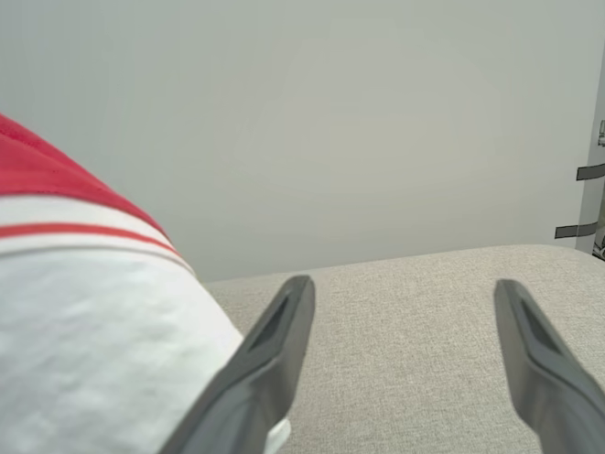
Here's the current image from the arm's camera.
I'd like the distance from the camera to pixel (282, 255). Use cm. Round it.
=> Maybe 69 cm.
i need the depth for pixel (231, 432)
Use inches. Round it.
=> Looks like 3 in.
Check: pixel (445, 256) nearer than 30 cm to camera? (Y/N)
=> N.
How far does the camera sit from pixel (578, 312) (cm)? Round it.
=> It's about 34 cm away.
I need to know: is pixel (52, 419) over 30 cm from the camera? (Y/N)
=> N.
